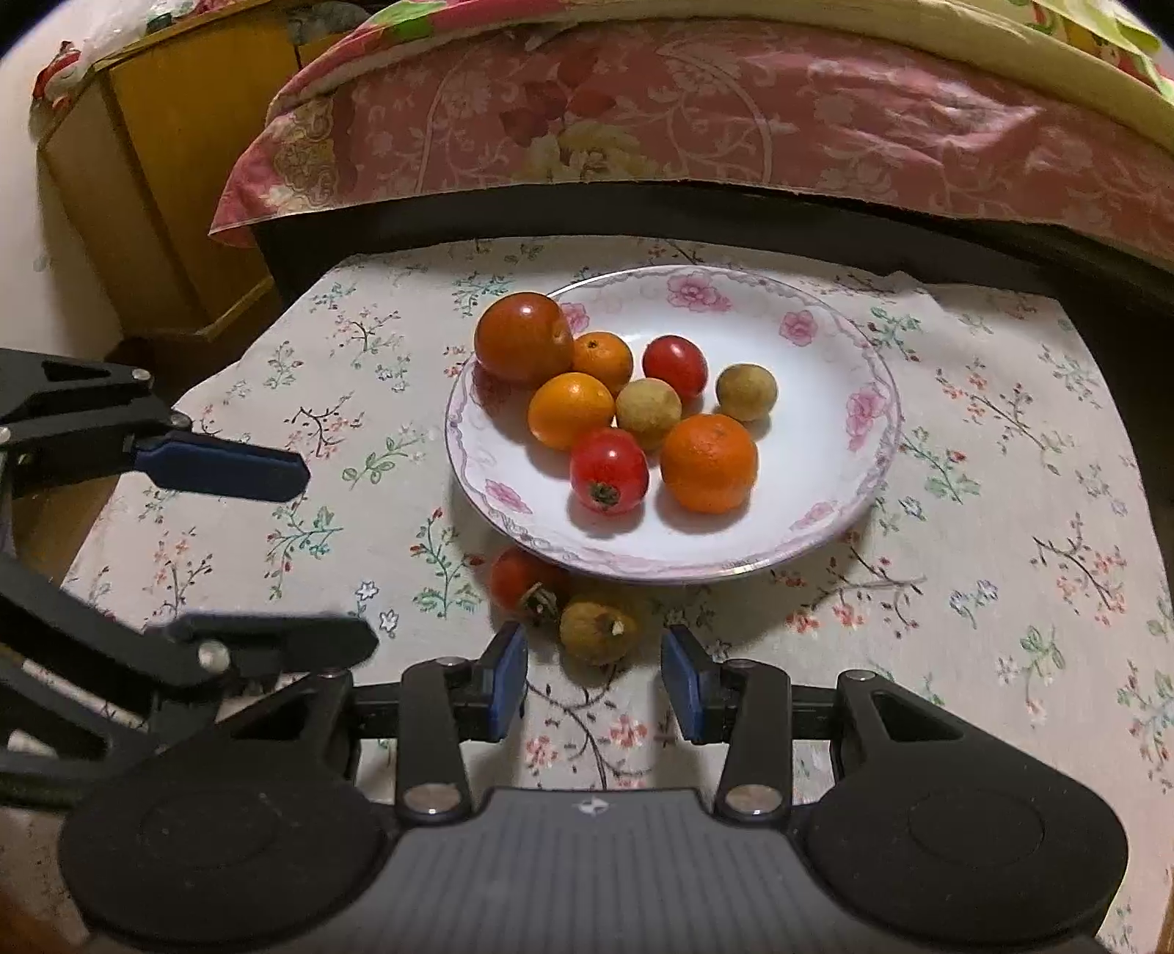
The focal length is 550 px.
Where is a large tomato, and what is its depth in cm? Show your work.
Position in the image: (523, 338)
Opposite edges: (480, 364), (565, 317)
Size in pixels = √((565 − 480)² + (364 − 317)²) = 97 px
Actual size ≈ 4.0 cm
Distance from the camera = focal length × actual size / size in pixels = 550 × 4.0 / 97 = 22.7 cm
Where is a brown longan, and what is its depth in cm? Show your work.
Position in the image: (599, 632)
Opposite edges: (559, 624), (636, 645)
Size in pixels = √((636 − 559)² + (645 − 624)²) = 80 px
Actual size ≈ 2.5 cm
Distance from the camera = focal length × actual size / size in pixels = 550 × 2.5 / 80 = 17.2 cm
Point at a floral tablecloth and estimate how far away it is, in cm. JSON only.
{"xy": [991, 588], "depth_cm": 16.7}
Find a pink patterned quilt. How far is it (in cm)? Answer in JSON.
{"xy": [734, 111], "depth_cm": 25.3}
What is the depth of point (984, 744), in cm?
5.7
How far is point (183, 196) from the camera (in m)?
0.55
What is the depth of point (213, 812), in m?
0.04
